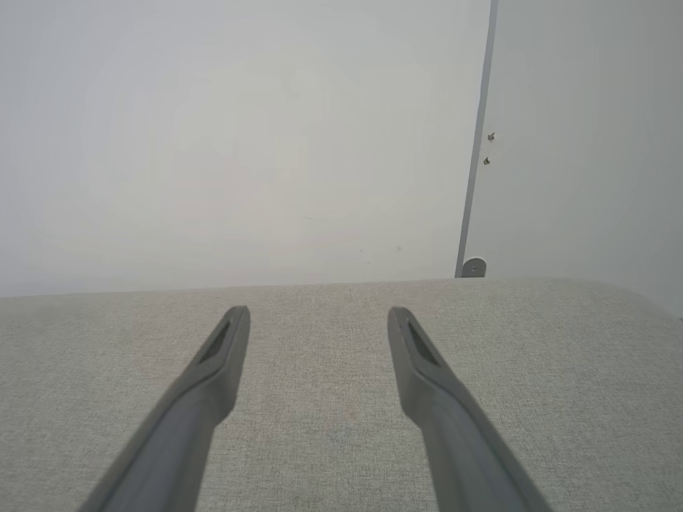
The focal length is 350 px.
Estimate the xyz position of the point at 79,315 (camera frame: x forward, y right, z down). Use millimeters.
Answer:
(385, -305, 70)

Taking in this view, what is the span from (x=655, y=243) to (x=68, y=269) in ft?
3.48

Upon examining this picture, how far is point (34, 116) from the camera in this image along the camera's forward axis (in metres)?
0.49

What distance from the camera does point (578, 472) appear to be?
21.9 centimetres

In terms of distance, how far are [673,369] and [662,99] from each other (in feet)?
1.51

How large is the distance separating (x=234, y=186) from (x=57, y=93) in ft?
0.94

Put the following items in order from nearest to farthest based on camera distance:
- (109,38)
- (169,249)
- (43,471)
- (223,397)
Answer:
(223,397) < (43,471) < (109,38) < (169,249)

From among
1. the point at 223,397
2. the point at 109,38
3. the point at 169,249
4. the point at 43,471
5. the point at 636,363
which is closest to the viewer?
the point at 223,397

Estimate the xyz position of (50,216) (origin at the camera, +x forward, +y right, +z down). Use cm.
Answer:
(55.8, -49.8, -6.8)

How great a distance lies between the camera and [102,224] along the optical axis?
1.863 ft

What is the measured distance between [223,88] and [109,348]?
369 millimetres

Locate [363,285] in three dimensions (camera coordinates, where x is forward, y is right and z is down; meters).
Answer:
(0.422, 0.025, 0.035)

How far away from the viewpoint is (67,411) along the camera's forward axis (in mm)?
257

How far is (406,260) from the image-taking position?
615mm

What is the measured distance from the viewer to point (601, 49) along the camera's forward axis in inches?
19.96

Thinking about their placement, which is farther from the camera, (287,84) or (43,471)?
(287,84)

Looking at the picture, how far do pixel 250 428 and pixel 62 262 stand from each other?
1.897 feet

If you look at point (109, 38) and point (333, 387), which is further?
point (109, 38)

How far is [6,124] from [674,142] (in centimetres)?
104.2

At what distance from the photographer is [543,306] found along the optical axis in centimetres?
37.5

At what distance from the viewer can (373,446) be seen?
0.23 m

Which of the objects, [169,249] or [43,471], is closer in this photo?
[43,471]

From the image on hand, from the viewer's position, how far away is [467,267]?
66.1 centimetres
